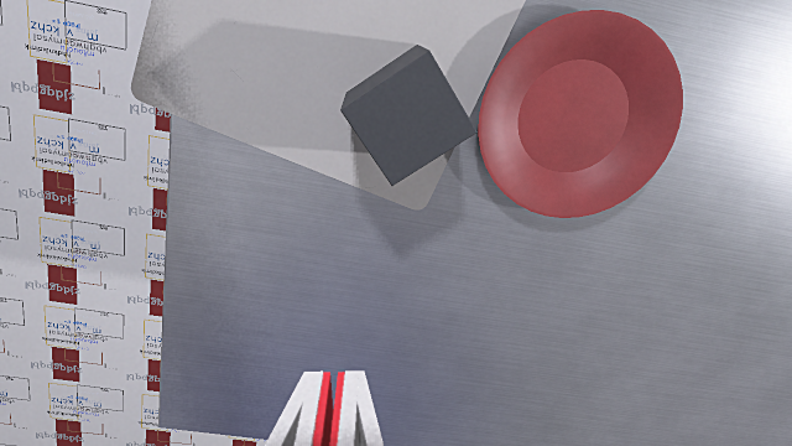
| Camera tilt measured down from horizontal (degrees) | 68 |
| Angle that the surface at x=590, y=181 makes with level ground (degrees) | 26 |
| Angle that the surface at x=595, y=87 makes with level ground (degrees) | 0 |
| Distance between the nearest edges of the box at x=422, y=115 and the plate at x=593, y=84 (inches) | 0.6 |
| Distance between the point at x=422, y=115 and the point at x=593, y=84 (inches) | 6.5 |
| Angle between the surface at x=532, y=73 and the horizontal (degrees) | 25 |
